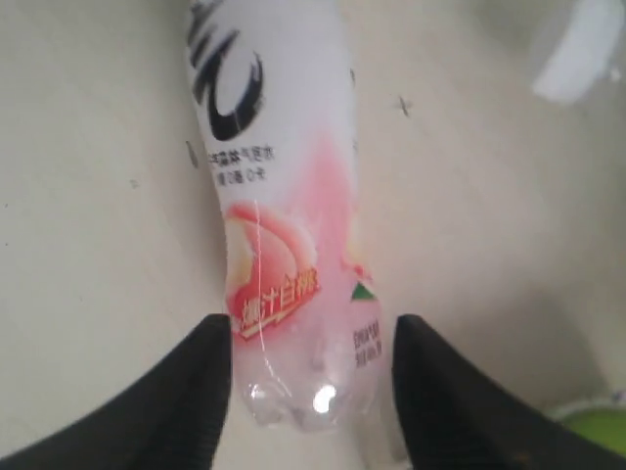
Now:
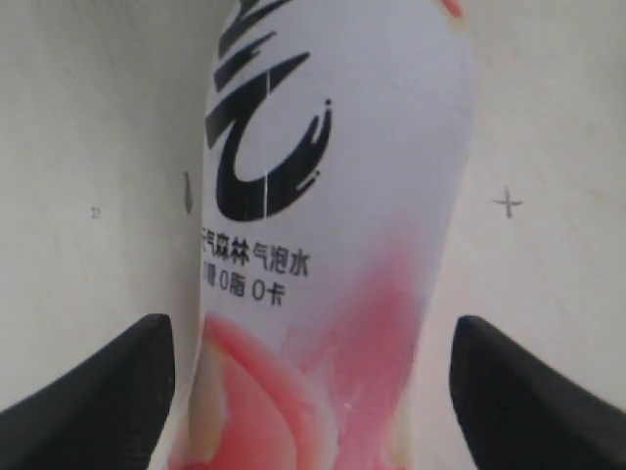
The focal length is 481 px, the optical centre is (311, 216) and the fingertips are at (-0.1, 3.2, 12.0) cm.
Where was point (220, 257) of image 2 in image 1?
[224, 165]
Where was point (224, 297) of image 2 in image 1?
[233, 187]
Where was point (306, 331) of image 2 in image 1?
[281, 190]
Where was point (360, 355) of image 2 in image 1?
[315, 198]
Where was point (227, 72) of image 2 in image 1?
[196, 54]
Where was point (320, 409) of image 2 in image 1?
[301, 232]
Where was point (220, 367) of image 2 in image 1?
[241, 229]
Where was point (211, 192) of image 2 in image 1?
[208, 130]
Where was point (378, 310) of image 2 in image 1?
[318, 169]
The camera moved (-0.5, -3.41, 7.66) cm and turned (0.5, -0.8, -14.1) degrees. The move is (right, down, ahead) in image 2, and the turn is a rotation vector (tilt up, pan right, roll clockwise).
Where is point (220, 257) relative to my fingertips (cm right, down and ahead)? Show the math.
Same point in image 1: (224, 165)
Lens distortion: small
Corrected for the turn = (224, 165) rotated by (-0.5, 0.8, 14.1) degrees = (245, 151)
Shift in y = 151 − 257 = -106 px
Pixels from centre = 151 − 216 = -65 px
Depth = (focal length × move down − pixels from centre × move ahead) / shift = (481 × (-3.41) − (-65) × 7.66) / (-106) = (-1640.21 − (-497.9)) / (-106) = -1142.31 / (-106) = 10.8 cm
Right of the camera = (x − centre x) × depth / focal length = (220 − 311) × 10.8 / 481 = -2.0 cm
Down from the camera = (y − centre y) × depth / focal length = (257 − 216) × 10.8 / 481 = 0.9 cm
Offset = (right, down, depth) − fingertips = (-2.0, 0.9, 10.8) − (-0.1, 3.2, 12.0) = (-1.9, -2.3, -1.2) cm
Between the fingers? no
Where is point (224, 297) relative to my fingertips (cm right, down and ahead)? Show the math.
Same point in image 1: (233, 187)
Lens distortion: small
Corrected for the turn = (233, 187) rotated by (-0.5, 0.8, 14.1) degrees = (249, 174)
Shift in y = 174 − 297 = -123 px
Pixels from centre = 174 − 216 = -42 px
Depth = (focal length × move down − pixels from centre × move ahead) / shift = (481 × (-3.41) − (-42) × 7.66) / (-123) = (-1640.21 − (-321.72)) / (-123) = -1318.49 / (-123) = 10.7 cm
Right of the camera = (x − centre x) × depth / focal length = (224 − 311) × 10.7 / 481 = -1.9 cm
Down from the camera = (y − centre y) × depth / focal length = (297 − 216) × 10.7 / 481 = 1.8 cm
Offset = (right, down, depth) − fingertips = (-1.9, 1.8, 10.7) − (-0.1, 3.2, 12.0) = (-1.8, -1.4, -1.3) cm
Between the fingers? maybe
